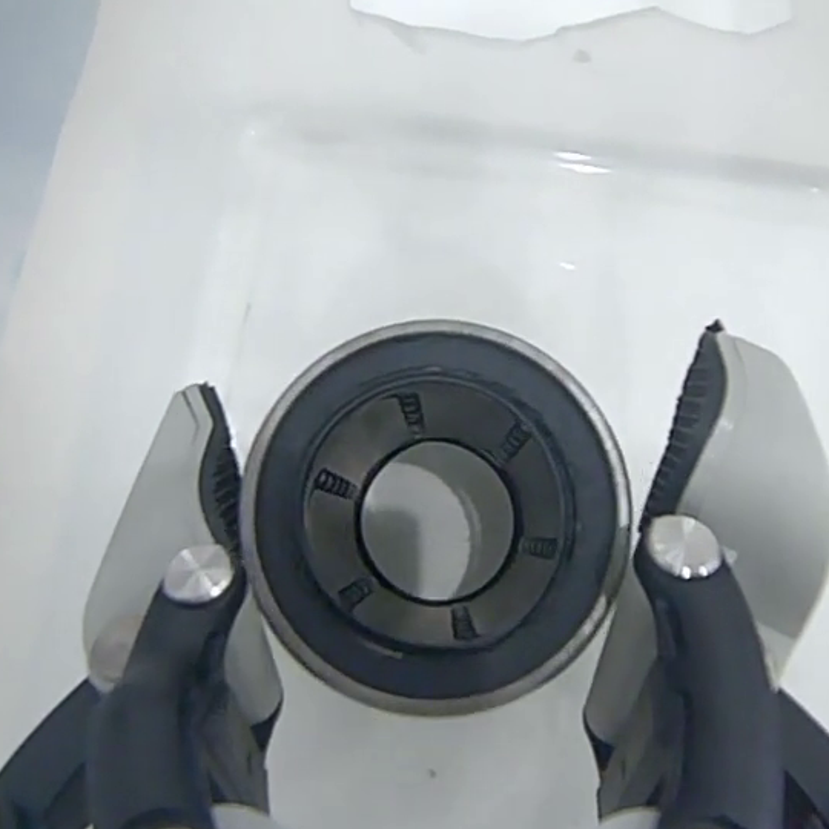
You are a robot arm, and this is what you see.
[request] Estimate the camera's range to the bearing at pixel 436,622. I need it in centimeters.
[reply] 10 cm
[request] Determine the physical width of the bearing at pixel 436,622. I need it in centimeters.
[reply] 5 cm
